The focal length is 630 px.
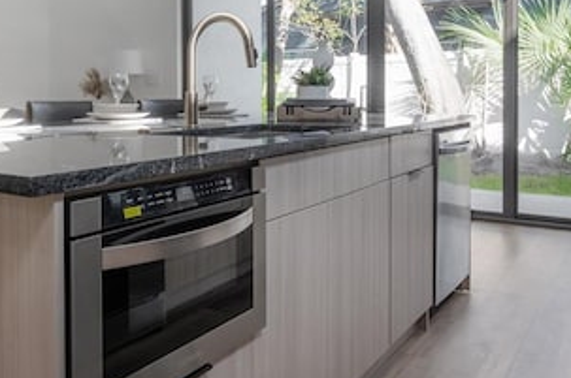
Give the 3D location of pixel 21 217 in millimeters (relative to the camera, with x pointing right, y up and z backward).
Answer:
(-388, -42, -888)

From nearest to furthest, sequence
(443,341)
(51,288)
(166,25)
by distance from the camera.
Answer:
1. (51,288)
2. (443,341)
3. (166,25)

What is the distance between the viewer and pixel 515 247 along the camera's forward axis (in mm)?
4000

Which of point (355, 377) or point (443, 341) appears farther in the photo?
point (443, 341)

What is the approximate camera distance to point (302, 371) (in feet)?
5.36

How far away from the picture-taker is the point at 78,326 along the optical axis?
0.92 meters

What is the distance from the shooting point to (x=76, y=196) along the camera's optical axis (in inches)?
35.6

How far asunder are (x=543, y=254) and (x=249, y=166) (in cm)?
294

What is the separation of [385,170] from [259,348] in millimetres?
877

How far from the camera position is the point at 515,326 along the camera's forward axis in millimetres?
2722

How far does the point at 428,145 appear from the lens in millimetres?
2577

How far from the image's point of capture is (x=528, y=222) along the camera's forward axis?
462 cm

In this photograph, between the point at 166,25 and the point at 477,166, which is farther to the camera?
the point at 166,25

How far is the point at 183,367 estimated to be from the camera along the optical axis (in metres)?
1.16

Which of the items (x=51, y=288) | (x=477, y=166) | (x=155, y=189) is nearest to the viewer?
(x=51, y=288)

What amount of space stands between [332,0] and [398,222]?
341 centimetres

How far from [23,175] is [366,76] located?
4509mm

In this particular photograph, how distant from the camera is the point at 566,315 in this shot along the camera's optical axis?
2876mm

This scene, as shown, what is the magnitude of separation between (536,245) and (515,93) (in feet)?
3.73

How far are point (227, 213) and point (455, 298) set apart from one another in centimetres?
206

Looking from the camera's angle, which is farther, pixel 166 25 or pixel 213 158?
pixel 166 25

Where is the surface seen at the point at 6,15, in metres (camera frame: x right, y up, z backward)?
(-2.96, 1.83, -6.14)

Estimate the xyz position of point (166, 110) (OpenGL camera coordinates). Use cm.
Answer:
(-79, 53, -406)
